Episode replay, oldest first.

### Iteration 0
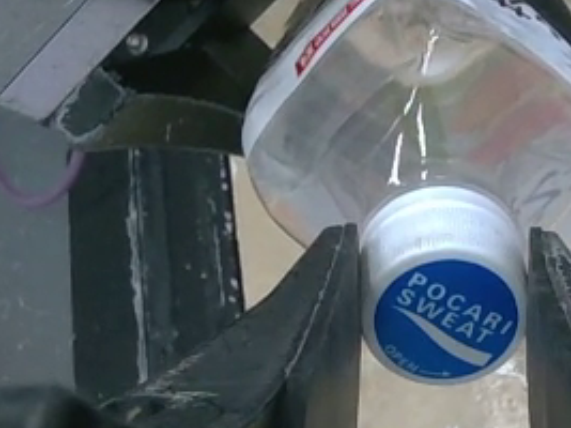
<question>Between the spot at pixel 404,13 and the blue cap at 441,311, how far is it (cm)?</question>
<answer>6.9</answer>

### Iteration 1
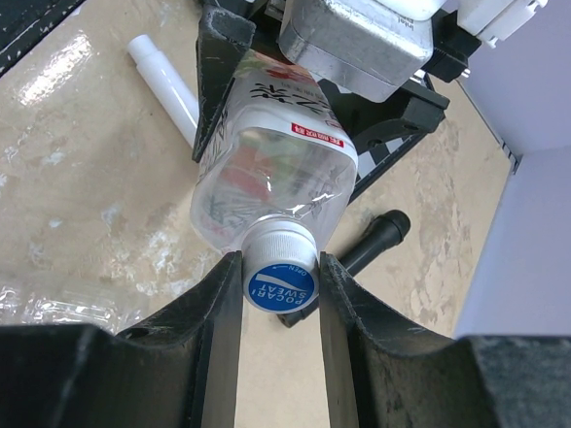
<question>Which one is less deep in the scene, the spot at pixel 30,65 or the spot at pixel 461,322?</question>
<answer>spot at pixel 30,65</answer>
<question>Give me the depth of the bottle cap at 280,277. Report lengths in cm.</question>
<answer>13.6</answer>
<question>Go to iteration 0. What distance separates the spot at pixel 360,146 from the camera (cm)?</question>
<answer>17.8</answer>
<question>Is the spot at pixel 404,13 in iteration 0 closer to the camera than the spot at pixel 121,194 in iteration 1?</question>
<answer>yes</answer>

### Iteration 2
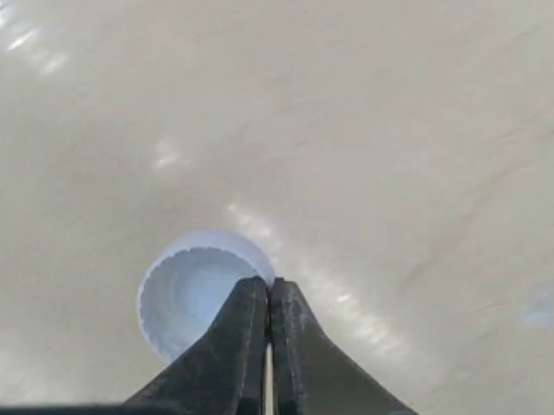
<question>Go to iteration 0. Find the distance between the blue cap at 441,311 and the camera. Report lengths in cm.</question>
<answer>13.1</answer>
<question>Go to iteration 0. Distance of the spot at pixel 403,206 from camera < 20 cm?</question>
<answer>yes</answer>
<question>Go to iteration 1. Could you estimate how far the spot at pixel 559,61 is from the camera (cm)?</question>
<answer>64.1</answer>
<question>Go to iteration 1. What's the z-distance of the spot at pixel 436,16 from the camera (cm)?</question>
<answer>11.7</answer>
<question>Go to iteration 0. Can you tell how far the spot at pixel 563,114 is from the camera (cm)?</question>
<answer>17.4</answer>
